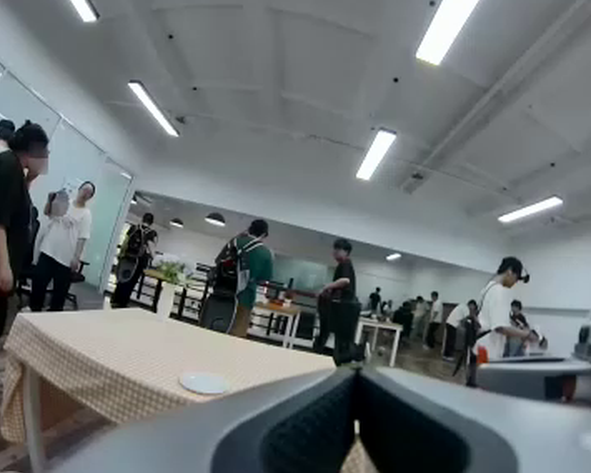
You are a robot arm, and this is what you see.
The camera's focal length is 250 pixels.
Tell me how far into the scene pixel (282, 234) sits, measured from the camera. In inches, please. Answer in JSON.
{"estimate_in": 217.6}
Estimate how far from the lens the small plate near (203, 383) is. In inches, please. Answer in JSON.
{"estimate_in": 27.6}
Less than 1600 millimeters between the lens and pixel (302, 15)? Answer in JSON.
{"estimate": false}
